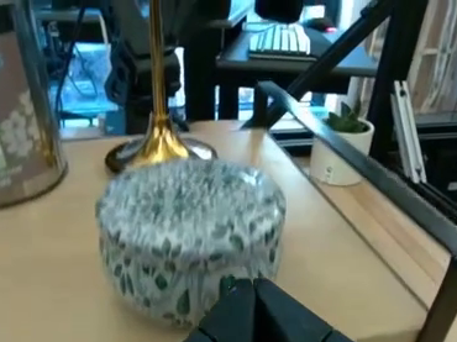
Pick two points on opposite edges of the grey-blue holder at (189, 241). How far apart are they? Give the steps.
Physical size ≈ 5.7 cm
Opposite edges: (100, 252), (282, 232)
Size in pixels = sqrt((282 - 100)^2 + (252 - 232)^2) = 183 px
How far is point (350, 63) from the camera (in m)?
0.868
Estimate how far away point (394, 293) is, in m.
0.152
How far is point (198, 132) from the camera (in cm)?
29.1
